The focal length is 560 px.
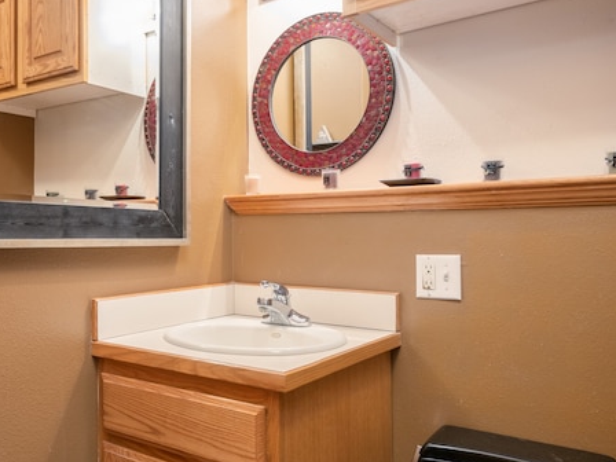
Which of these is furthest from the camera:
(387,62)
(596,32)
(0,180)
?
(387,62)

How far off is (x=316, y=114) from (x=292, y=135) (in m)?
0.11

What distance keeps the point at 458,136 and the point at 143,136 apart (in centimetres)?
87

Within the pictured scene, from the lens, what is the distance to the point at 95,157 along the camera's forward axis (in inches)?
55.6

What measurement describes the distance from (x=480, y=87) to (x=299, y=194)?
59 cm

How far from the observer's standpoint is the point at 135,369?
134 cm

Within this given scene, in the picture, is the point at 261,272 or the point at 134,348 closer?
the point at 134,348

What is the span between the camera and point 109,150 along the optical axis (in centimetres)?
145

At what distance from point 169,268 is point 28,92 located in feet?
2.06

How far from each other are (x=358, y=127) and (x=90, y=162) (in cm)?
79

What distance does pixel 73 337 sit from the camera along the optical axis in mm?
1349

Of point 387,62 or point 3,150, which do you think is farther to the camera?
point 387,62

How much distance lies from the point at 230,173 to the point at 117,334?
66 centimetres

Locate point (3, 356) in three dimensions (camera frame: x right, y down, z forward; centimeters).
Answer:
(-67, 28, 119)

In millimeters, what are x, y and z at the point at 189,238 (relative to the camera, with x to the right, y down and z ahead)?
(-358, 23, 1661)

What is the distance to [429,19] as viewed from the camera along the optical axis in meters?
1.55

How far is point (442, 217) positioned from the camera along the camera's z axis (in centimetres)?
150

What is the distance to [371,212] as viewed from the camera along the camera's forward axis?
1.60m

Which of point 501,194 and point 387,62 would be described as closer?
point 501,194

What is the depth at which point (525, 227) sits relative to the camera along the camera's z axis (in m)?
1.40

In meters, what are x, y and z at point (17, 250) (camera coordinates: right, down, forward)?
(-0.65, 0.05, 1.22)

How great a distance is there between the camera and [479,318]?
57.3 inches

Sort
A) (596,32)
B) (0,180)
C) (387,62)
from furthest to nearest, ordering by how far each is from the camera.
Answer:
(387,62) → (596,32) → (0,180)
